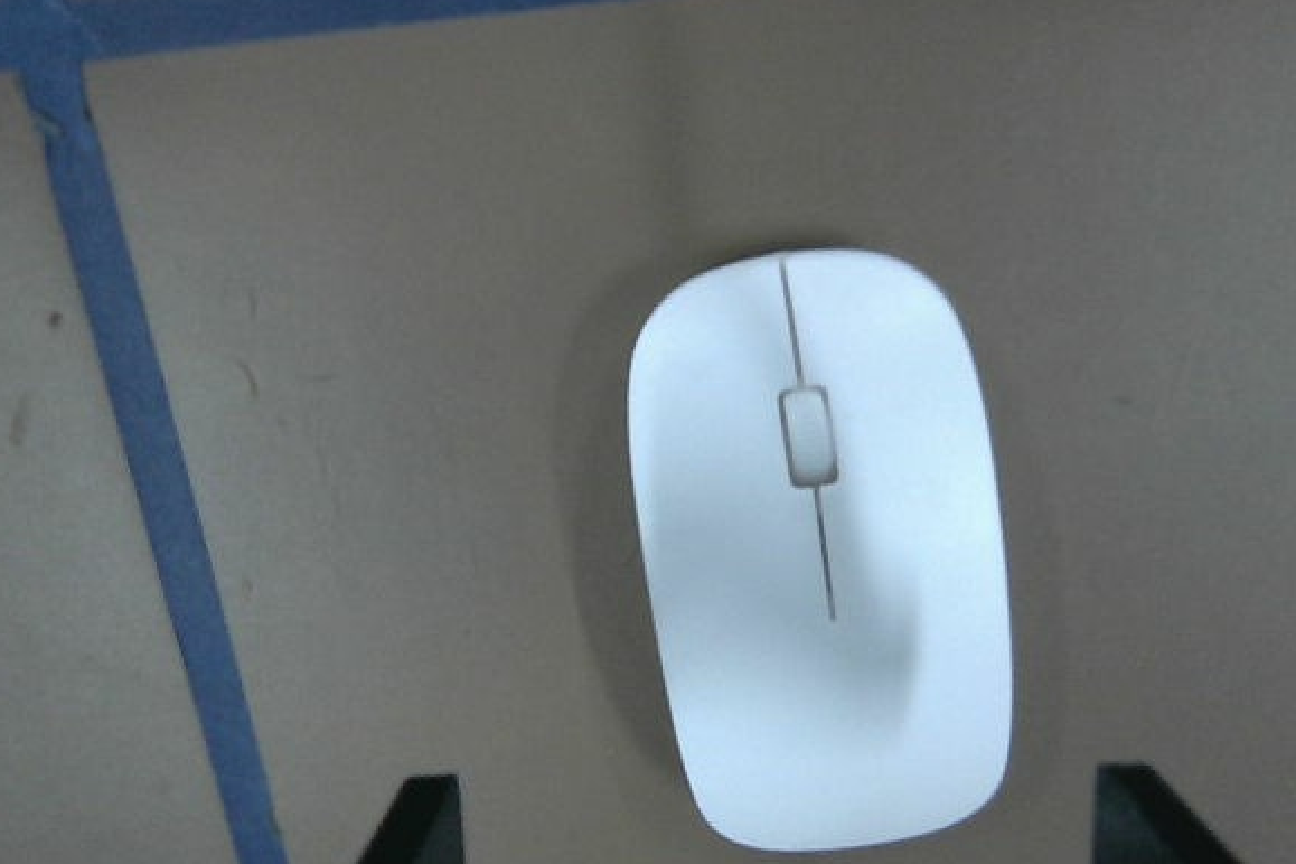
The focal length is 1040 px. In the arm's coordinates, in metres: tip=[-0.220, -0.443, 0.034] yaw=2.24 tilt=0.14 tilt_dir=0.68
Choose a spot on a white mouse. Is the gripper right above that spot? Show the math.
White mouse: pixel (815, 491)
Going straight down, the gripper lands at: (764, 738)
Offset right in the image ≈ 0.008 m
Offset up in the image ≈ 0.044 m
Image right, in the arm's axes = (cos(yaw), sin(yaw)) = (cos(2.24), sin(2.24)) = (-0.620, 0.784)
Image up, in the arm's axes = (-sin(yaw), cos(yaw)) = (-0.784, -0.620)
Move = offset right * image right + offset up * image up = 0.008 * (-0.620, 0.784) + 0.044 * (-0.784, -0.620) = (-0.039, -0.021) m
Goal = tip + move = (-0.220, -0.443) + (-0.039, -0.021) = (-0.259, -0.464) m
Distance to move = sqrt((-0.039)^2 + (-0.021)^2) = 0.044 m
Lined up (within 0.02 m)? 0.044 >= 0.02, so no
